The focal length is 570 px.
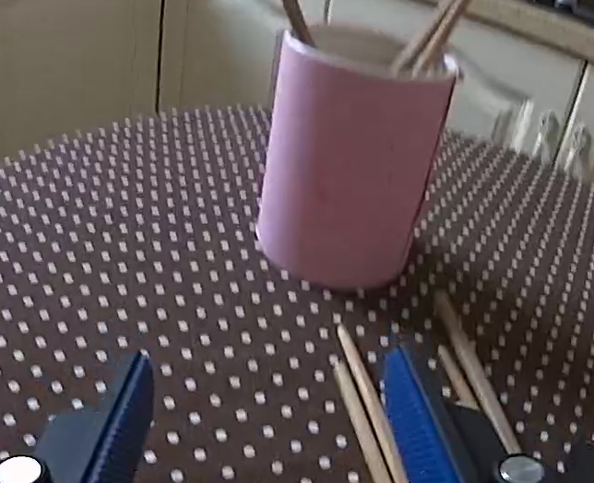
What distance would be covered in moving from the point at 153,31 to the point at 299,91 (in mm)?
985

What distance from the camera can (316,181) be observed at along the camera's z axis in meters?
0.253

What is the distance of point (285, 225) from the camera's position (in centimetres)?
27.6

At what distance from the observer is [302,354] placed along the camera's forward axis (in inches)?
9.52

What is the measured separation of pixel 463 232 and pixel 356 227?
111 millimetres

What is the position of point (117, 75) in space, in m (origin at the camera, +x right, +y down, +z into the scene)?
(-0.367, -0.341, 1.089)

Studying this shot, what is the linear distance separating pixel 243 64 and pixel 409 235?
2.710 feet

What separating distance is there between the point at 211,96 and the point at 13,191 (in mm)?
846

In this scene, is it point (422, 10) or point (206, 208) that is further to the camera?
point (422, 10)

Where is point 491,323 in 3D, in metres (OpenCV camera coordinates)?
(0.099, 0.042, 0.277)

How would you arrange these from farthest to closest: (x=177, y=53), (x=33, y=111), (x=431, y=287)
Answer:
(x=177, y=53), (x=33, y=111), (x=431, y=287)

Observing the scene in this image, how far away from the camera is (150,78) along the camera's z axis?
1.164 m

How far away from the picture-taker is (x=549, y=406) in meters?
0.233

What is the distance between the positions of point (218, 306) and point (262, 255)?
4.8cm

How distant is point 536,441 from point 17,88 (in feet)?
3.273

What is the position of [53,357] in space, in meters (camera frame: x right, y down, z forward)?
(-0.100, 0.049, 0.216)

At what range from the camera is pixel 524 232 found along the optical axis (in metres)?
0.357

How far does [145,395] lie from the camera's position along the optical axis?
10.9cm

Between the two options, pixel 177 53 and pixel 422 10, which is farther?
pixel 177 53

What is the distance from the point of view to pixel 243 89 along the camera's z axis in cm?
105.3

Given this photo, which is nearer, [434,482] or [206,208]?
[434,482]

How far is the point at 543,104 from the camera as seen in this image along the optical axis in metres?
0.708

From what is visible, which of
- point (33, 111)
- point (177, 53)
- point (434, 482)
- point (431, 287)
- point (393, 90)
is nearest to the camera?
point (434, 482)
